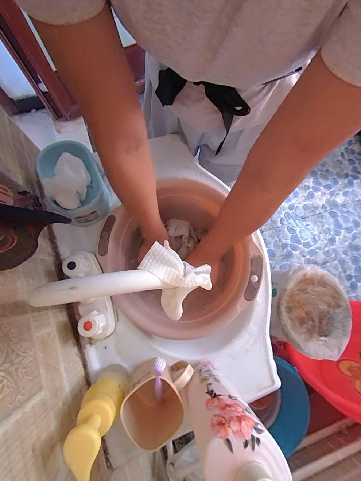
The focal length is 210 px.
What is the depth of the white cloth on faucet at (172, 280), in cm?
22.6
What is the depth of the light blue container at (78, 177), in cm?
43.9
